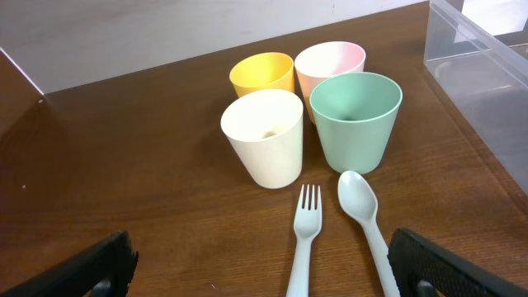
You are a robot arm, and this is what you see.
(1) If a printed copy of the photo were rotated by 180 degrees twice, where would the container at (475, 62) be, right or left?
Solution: Right.
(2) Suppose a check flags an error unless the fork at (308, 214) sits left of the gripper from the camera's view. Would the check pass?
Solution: No.
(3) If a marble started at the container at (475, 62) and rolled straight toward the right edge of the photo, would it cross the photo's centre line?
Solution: No.
